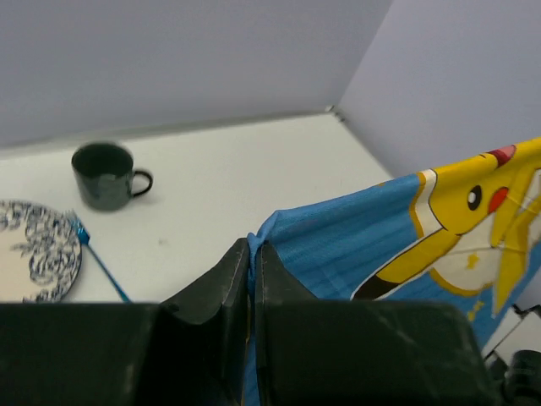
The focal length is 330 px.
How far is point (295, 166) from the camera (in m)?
0.786
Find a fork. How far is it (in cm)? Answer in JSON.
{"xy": [83, 236], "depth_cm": 52.4}
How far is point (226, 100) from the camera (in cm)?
79.9
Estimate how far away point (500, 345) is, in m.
0.625
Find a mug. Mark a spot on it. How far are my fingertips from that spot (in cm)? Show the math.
Where the fingertips would meet: at (254, 245), depth ≈ 14.9 cm
Mug: at (102, 165), depth ≈ 55.1 cm
Ahead = object depth - fingertip depth = 55.1 - 14.9 = 40.2 cm
Right of the fingertips ≈ -27.0 cm
Down from the fingertips ≈ -8.9 cm
Distance = √(ahead² + right² + down²) = √(40.2² + (-27.0)² + (-8.9)²) = 49.2 cm
